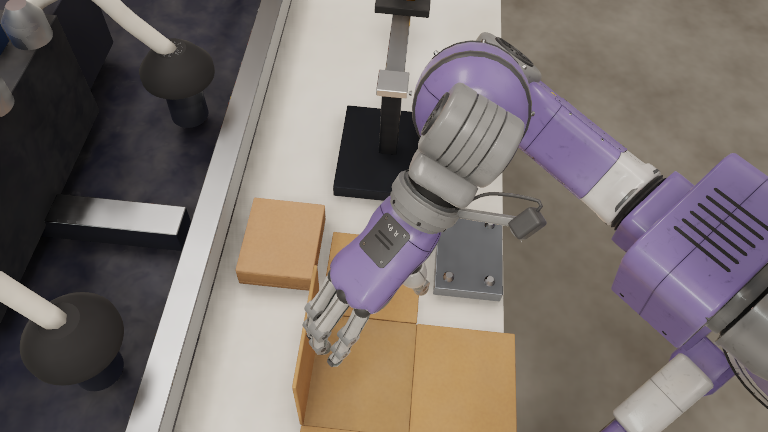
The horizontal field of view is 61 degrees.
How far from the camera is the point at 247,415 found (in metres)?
0.86

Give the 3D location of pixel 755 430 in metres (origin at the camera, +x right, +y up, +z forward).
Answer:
(0.942, -0.544, 1.666)

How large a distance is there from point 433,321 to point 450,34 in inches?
24.45

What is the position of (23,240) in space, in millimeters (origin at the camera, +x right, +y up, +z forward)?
(-484, -33, 883)

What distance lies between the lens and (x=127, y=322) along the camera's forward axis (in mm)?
897

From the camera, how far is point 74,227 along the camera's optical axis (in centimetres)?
93.5

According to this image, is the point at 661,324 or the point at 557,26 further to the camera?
the point at 557,26

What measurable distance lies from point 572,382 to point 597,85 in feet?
3.71

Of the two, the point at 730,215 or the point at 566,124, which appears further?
the point at 566,124

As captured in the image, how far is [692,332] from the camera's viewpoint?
0.67 metres

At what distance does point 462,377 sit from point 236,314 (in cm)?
33.0

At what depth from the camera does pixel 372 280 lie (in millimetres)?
577

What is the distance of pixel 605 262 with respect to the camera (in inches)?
75.94

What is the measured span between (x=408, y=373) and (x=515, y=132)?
1.538 feet

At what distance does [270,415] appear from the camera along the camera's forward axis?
859 millimetres

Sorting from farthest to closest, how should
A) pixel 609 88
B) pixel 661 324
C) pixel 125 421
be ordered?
1. pixel 609 88
2. pixel 125 421
3. pixel 661 324

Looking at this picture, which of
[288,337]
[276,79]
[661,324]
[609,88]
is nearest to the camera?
[661,324]

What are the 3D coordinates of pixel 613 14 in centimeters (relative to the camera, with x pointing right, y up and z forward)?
(89.9, 78.9, 257.3)

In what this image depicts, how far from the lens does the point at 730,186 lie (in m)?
0.67

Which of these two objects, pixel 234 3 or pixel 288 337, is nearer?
pixel 288 337

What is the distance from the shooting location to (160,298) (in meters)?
0.92

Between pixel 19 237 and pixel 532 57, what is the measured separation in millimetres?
1952

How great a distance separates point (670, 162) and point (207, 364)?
1.77m
